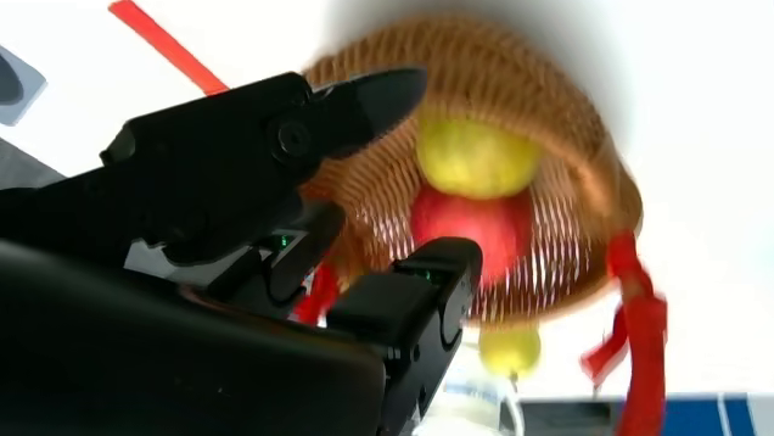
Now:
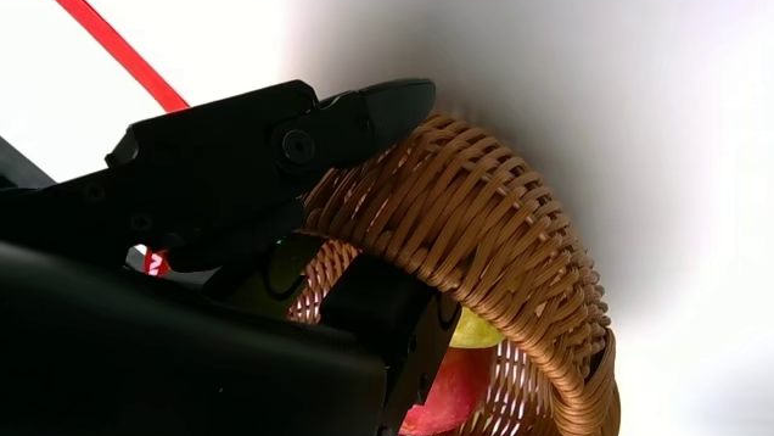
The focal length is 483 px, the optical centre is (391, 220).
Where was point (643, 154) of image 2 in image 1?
[610, 24]
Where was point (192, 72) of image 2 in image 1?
[234, 60]
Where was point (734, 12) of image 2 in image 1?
out of view
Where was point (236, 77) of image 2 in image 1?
[275, 53]
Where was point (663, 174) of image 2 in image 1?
[628, 36]
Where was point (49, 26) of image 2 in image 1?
[96, 55]
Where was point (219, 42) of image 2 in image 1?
[258, 26]
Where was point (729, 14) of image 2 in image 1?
out of view
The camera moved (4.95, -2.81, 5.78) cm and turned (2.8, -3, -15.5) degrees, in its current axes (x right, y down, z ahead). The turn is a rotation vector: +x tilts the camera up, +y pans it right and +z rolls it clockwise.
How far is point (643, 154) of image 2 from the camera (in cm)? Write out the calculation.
In image 1: (610, 24)
Lens distortion: small
Without the rotation = (610, 24) rotated by (-2.8, 3, 15.5) degrees = (680, 115)
Parallax in y = 115 - 154 = -39 px
Pixels from centre = 115 - 220 = -105 px
Depth = (focal length * move down - pixels from centre * move ahead) / parallax = (483 * (-2.81) - (-105) * 5.78) / (-39) = (-1357.23 - (-606.9)) / (-39) = -750.33 / (-39) = 19.2 cm
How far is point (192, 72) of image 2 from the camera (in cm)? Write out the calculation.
In image 1: (234, 60)
Lens distortion: small
Without the rotation = (234, 60) rotated by (-2.8, 3, 15.5) degrees = (307, 56)
Parallax in x = 307 - 192 = 115 px
Pixels from centre = 307 - 391 = -84 px
Depth = (focal length * move right - pixels from centre * move ahead) / parallax = (483 * 4.95 - (-84) * 5.78) / 115 = (2390.85 - (-485.52)) / 115 = 2876.37 / 115 = 25.0 cm
